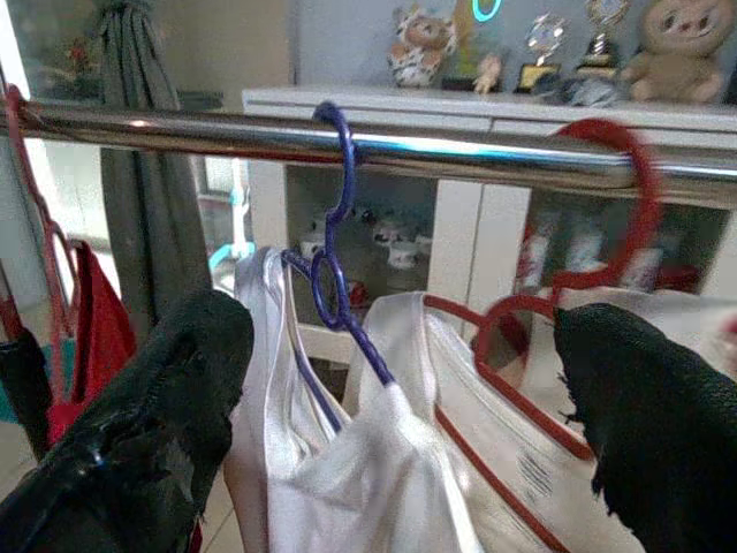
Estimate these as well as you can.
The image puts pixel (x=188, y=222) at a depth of 113 cm.
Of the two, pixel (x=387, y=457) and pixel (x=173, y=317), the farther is pixel (x=387, y=457).
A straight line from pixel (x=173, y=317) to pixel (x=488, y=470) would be 23 cm long.
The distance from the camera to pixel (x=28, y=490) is 5 cm.
